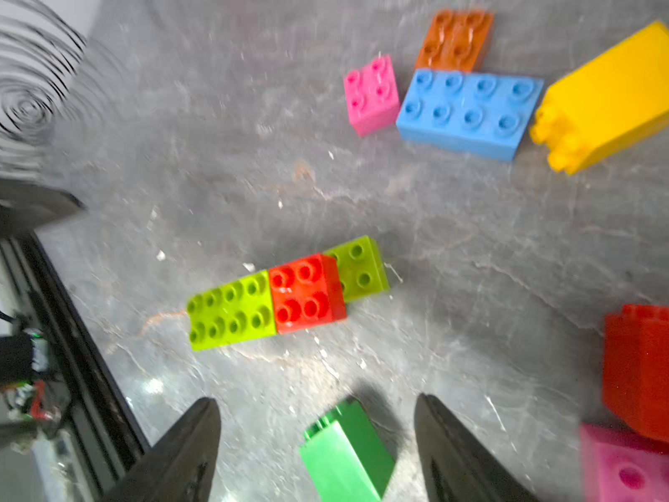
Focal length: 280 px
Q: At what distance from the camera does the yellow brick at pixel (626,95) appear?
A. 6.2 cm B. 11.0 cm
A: B
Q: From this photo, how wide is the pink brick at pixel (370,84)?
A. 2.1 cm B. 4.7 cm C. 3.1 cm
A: C
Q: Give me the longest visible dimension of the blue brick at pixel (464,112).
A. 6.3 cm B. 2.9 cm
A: A
